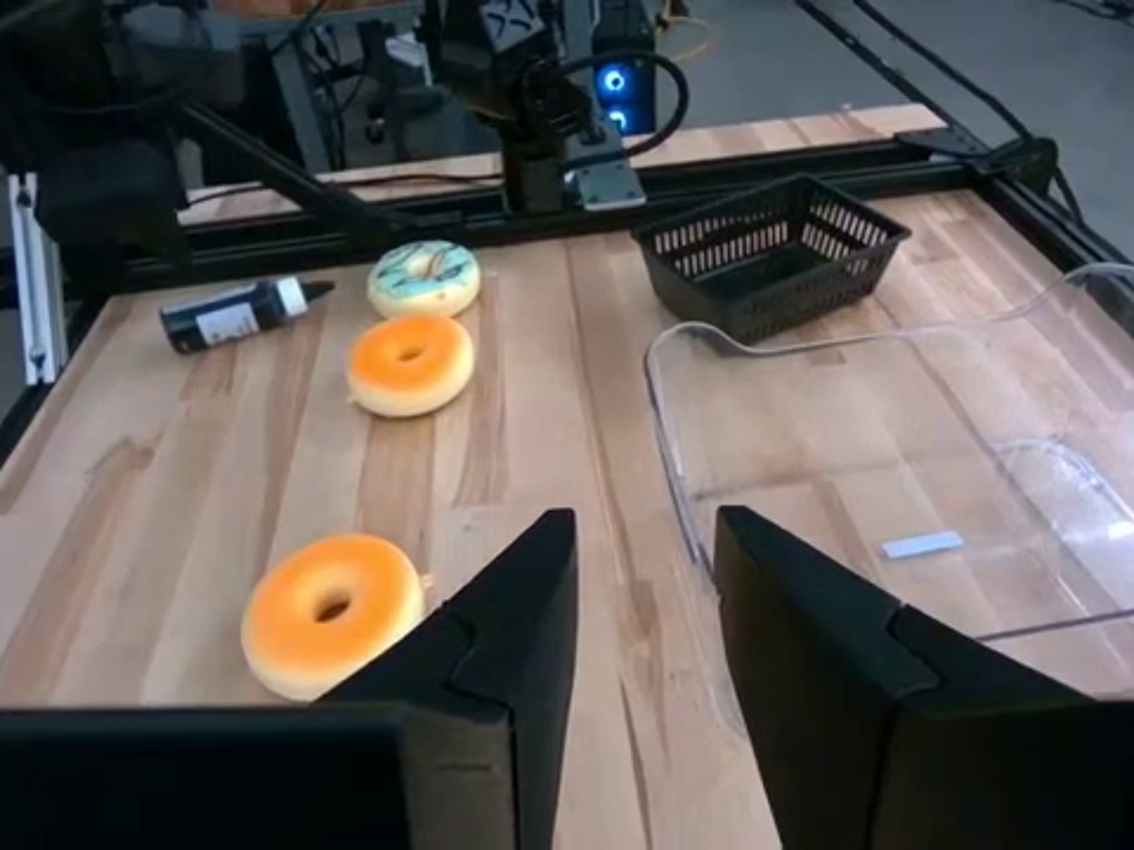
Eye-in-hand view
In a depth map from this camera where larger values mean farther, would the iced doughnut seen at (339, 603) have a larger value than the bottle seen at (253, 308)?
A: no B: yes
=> A
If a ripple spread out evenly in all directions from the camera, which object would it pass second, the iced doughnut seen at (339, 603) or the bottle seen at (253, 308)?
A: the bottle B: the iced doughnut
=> A
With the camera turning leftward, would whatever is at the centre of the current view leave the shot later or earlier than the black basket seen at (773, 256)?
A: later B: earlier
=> A
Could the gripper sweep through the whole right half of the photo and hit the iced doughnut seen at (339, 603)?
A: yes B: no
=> B
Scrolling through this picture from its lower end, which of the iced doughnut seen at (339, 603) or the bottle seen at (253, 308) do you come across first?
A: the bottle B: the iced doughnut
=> B
